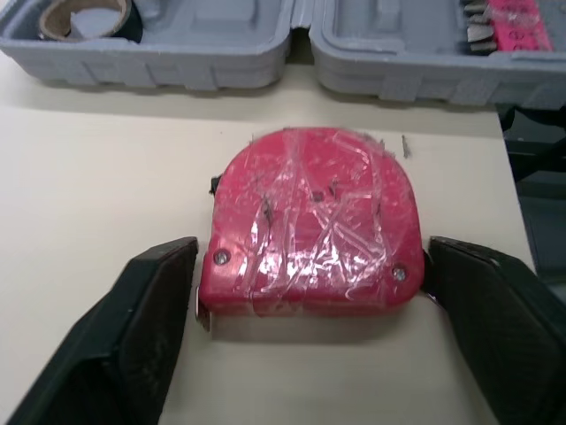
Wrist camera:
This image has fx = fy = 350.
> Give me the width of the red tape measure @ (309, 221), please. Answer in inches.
Approx. 2.1 in.
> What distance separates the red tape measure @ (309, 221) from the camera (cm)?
Approx. 8.9 cm.
